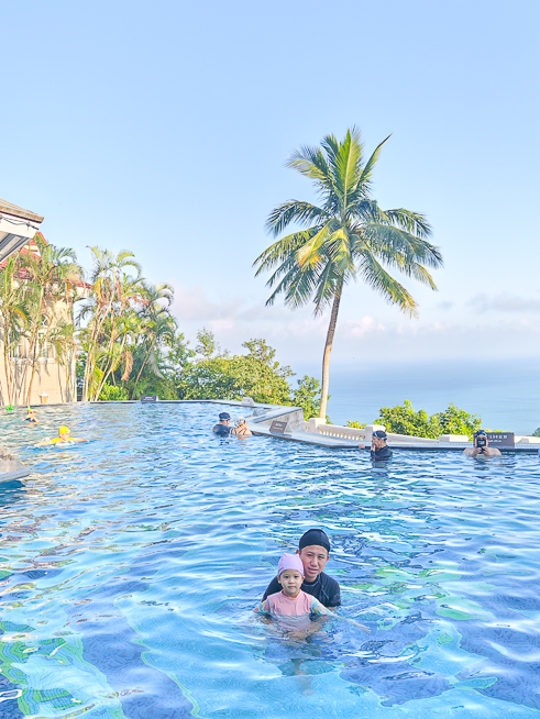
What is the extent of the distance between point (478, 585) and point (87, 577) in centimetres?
391

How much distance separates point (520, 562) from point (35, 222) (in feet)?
26.1

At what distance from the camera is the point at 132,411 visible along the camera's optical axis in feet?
82.2

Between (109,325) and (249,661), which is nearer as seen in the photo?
(249,661)

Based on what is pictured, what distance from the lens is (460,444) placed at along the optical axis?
14.7 metres

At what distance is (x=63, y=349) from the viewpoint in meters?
30.3

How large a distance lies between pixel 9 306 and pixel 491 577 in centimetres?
2543

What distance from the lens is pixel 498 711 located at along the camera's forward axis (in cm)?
393

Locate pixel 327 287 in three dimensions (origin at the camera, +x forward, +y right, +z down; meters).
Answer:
(22.93, 2.03, -2.57)

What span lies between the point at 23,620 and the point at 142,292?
28.2 meters

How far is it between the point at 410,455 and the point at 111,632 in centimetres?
1028

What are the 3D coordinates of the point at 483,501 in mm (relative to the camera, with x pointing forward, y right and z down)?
(9847, 3290, 2212)

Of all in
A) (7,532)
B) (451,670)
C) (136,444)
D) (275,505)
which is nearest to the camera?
(451,670)

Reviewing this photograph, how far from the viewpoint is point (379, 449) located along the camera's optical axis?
1308cm

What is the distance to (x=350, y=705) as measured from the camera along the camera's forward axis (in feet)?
13.1

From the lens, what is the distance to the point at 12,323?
28.0 m

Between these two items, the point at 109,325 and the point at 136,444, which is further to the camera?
the point at 109,325

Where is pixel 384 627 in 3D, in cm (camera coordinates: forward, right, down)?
(518, 94, 221)

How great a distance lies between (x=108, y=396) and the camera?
3205 centimetres

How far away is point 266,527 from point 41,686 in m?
4.41

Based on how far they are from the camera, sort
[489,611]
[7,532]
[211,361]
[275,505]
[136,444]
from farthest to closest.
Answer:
[211,361] > [136,444] > [275,505] > [7,532] > [489,611]

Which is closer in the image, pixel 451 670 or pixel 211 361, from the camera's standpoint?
pixel 451 670

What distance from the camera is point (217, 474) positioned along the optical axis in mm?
12145
